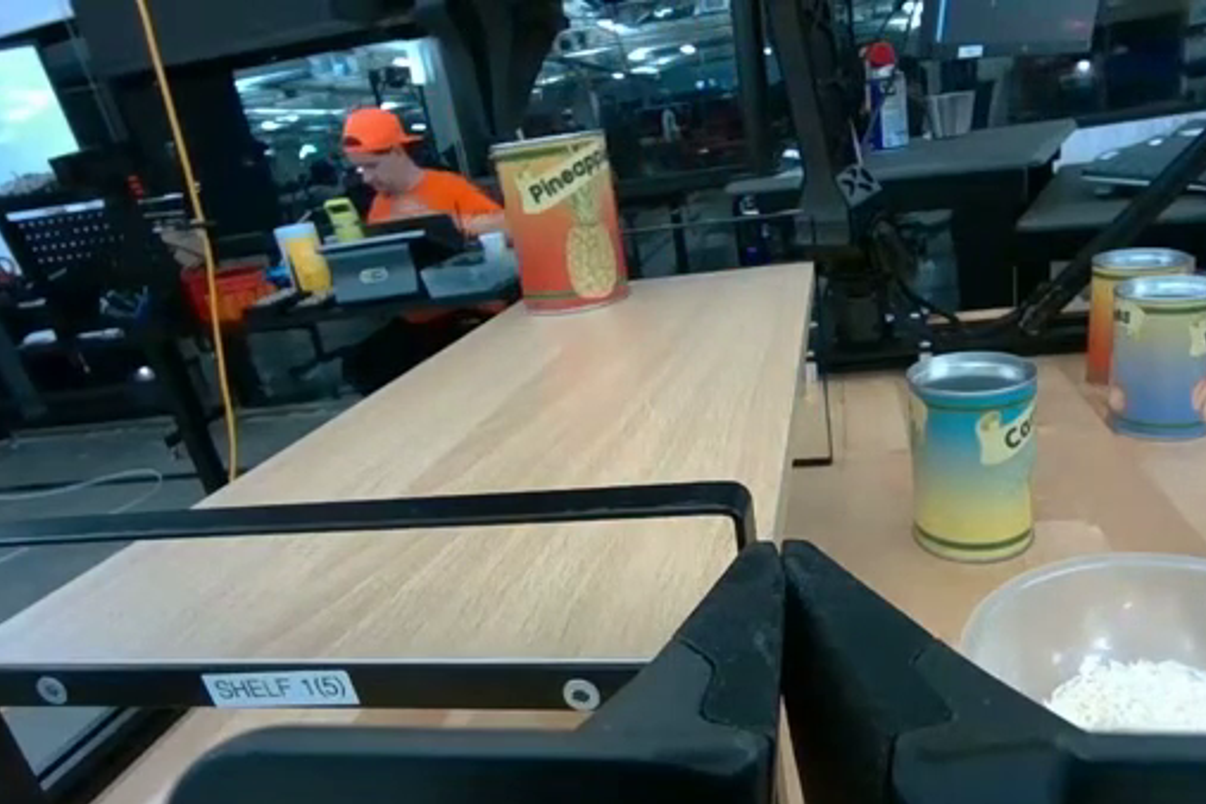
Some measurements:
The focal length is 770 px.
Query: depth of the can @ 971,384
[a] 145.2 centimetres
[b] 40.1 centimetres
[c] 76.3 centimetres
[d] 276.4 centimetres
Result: [b] 40.1 centimetres
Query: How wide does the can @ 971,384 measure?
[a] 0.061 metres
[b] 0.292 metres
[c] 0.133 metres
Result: [a] 0.061 metres
